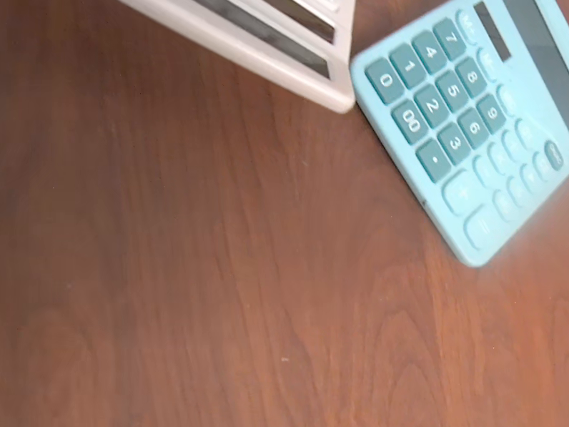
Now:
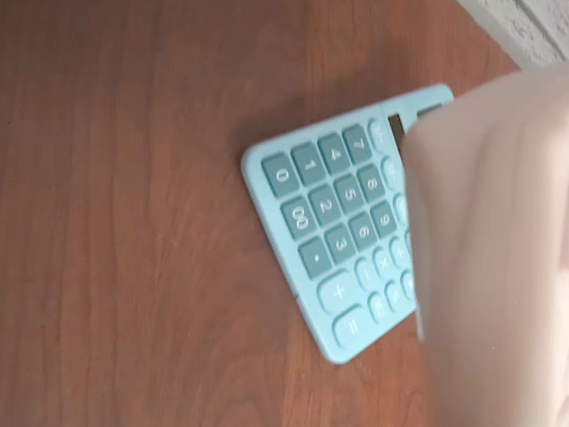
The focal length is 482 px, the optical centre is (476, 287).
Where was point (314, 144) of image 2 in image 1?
[409, 45]
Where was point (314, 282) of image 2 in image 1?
[437, 185]
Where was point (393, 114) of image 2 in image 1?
[478, 2]
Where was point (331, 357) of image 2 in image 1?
[469, 261]
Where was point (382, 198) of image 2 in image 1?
[485, 91]
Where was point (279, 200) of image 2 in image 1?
[388, 106]
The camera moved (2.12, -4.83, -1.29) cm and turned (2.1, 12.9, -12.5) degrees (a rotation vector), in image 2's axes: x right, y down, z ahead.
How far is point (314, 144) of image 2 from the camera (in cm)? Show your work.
Same point in image 1: (409, 45)
Lens distortion: small, but non-square pixels can throw off triangulation
Depth ≈ 25.6 cm
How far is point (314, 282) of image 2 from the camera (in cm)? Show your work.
Same point in image 1: (437, 185)
Lens distortion: small, but non-square pixels can throw off triangulation
Depth ≈ 26.0 cm
